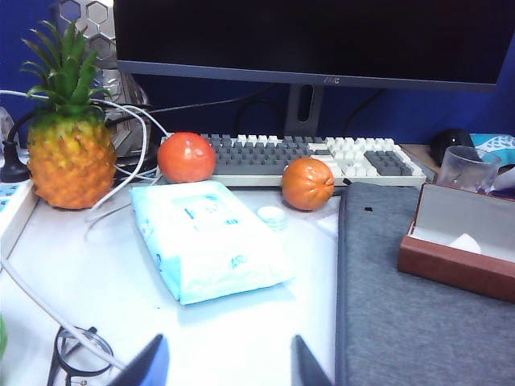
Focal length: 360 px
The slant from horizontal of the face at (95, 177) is 87°.
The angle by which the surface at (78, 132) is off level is 61°.
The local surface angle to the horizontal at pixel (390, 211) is 3°.
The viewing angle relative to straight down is 64°.
